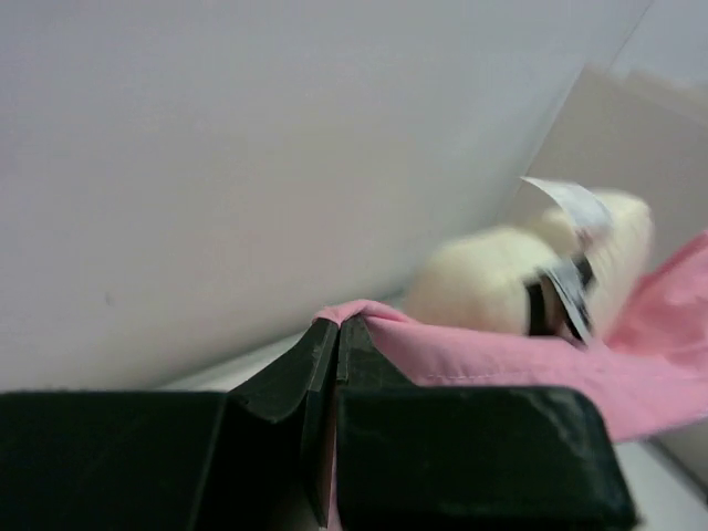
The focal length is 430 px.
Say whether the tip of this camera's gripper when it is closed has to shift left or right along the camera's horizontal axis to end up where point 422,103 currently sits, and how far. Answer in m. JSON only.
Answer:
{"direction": "right", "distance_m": 0.102}

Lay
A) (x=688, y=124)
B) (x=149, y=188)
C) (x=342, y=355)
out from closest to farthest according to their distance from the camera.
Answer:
(x=342, y=355), (x=149, y=188), (x=688, y=124)

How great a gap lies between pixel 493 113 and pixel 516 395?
816 millimetres

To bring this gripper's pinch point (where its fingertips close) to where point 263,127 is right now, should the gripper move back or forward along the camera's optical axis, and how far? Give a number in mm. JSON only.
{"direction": "forward", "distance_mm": 357}

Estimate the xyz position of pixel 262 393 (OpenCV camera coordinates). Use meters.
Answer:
(-0.017, 0.022, 0.078)

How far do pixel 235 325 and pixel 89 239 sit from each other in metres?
0.280

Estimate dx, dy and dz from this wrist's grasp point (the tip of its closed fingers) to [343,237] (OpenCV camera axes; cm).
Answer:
(-1.7, -7.4, 57.6)

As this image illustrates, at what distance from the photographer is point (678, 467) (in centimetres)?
80.9

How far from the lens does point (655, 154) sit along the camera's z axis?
766mm

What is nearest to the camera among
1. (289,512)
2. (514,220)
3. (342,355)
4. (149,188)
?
(289,512)

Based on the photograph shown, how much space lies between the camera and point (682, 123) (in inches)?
28.47

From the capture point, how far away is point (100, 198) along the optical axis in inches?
17.63

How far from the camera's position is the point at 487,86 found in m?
0.705

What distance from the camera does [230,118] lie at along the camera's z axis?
0.474 meters

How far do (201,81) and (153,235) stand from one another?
0.624 feet

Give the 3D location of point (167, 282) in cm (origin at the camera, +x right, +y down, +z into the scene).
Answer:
(-25.0, 1.5, 56.9)

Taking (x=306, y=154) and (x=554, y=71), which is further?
(x=554, y=71)

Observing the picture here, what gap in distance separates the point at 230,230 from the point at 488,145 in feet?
1.694

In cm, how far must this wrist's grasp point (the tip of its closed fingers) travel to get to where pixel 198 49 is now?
37.6

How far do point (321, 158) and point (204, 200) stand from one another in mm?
167

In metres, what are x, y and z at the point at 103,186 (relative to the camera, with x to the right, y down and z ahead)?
(-0.262, -0.088, 0.442)

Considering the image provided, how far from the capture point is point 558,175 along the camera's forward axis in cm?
94.0

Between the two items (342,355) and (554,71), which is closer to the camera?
(342,355)

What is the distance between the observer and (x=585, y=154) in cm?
87.8

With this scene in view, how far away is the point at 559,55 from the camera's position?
2.516ft

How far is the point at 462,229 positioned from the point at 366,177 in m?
0.380

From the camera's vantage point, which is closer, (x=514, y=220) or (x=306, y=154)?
(x=306, y=154)
